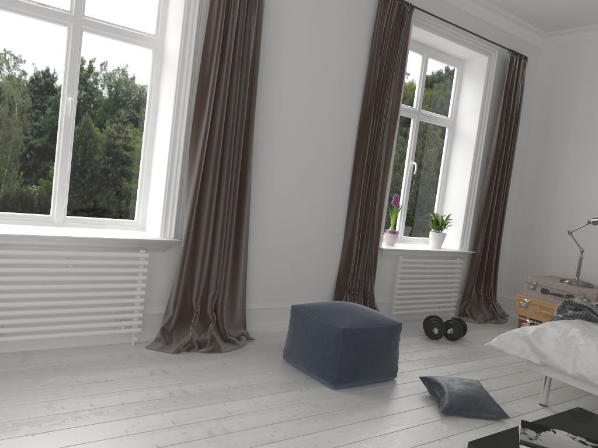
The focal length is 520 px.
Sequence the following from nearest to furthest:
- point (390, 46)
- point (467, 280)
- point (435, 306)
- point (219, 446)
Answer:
point (219, 446) → point (390, 46) → point (435, 306) → point (467, 280)

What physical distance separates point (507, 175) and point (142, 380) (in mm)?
4134

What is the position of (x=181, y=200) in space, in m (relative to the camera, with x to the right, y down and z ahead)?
(-0.77, -0.15, 3.40)

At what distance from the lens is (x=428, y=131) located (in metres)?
5.22

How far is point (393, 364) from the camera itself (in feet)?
10.3

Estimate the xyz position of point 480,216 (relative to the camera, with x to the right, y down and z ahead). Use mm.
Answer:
(1830, -73, 5210)

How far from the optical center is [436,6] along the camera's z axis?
179 inches

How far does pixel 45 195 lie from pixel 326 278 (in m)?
2.15

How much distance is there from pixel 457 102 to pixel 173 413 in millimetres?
4280

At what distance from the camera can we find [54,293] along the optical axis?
291 centimetres

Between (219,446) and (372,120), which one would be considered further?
(372,120)

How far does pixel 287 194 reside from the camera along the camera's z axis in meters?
3.88

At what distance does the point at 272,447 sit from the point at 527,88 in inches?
189

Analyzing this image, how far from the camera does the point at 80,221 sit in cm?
337

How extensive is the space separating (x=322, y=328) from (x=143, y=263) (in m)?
1.17

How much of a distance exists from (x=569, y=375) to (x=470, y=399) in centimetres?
61

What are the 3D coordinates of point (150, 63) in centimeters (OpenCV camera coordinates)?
(-100, -109, 351)

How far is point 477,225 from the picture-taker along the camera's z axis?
5.21 metres

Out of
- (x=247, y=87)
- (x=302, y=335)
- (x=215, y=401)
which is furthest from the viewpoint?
(x=247, y=87)

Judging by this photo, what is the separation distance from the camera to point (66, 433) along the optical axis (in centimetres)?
213

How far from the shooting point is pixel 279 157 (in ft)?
12.4

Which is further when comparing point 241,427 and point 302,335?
point 302,335

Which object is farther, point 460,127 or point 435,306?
point 460,127
